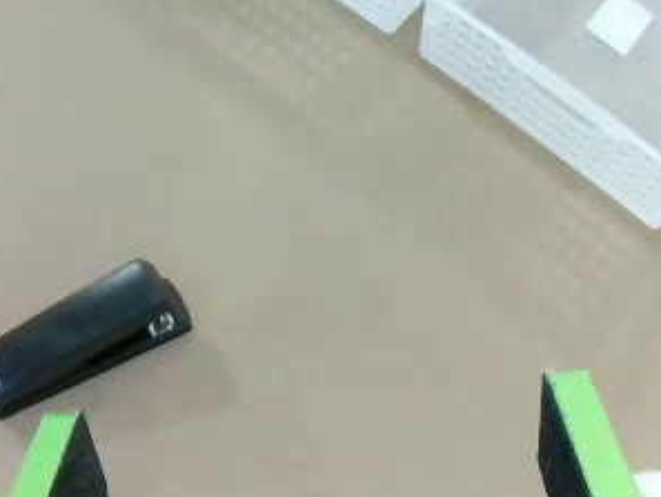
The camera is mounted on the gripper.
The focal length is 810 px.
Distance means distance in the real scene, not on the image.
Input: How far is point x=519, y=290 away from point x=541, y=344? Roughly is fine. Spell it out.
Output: three centimetres
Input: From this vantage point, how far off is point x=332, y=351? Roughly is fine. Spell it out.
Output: forty-five centimetres
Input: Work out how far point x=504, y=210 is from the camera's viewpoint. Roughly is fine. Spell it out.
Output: forty-nine centimetres
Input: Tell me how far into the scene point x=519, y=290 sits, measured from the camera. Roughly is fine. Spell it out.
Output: forty-seven centimetres
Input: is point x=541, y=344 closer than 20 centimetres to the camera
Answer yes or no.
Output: no
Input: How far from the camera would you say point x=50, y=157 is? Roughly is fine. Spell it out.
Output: forty-seven centimetres
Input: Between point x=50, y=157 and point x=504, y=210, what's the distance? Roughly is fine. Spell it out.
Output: twenty-eight centimetres
